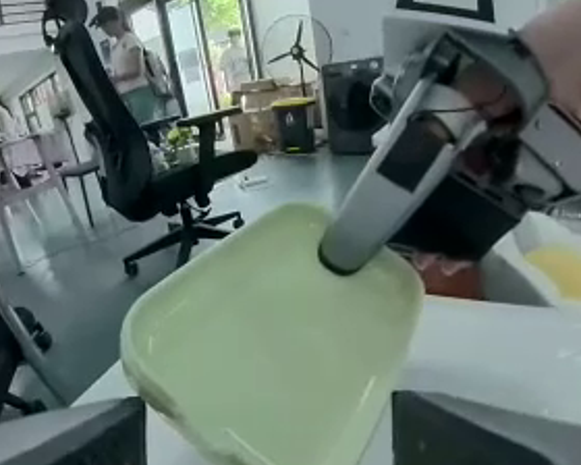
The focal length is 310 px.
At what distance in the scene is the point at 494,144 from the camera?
0.162 m

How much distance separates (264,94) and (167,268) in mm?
2792

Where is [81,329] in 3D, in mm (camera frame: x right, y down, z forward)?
(-769, 359, 989)

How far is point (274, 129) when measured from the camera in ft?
10.561

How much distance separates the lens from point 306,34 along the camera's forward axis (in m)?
3.229

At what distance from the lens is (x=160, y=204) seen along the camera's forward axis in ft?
3.534

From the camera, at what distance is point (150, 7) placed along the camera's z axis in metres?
3.911

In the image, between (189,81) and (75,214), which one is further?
(189,81)

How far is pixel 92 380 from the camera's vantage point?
77.2 centimetres

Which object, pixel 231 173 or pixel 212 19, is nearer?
pixel 231 173

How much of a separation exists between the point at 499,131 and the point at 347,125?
2721mm

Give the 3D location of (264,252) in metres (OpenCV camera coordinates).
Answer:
(-0.012, 0.009, 0.144)

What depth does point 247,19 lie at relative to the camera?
138.65 inches

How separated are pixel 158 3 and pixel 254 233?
17.647 ft

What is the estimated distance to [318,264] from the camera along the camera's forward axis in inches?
5.90

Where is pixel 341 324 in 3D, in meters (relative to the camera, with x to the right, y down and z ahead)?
(0.022, 0.040, 0.133)

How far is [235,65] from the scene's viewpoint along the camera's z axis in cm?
392.5

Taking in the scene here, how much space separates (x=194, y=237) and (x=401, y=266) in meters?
1.216

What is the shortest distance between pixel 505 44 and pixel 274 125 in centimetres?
323.6

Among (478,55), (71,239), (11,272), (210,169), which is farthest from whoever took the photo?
(71,239)

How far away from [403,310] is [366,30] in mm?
3555

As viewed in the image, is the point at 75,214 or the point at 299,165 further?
the point at 299,165

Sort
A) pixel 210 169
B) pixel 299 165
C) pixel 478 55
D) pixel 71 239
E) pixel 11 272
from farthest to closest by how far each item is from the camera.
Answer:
pixel 299 165 > pixel 71 239 > pixel 11 272 > pixel 210 169 > pixel 478 55
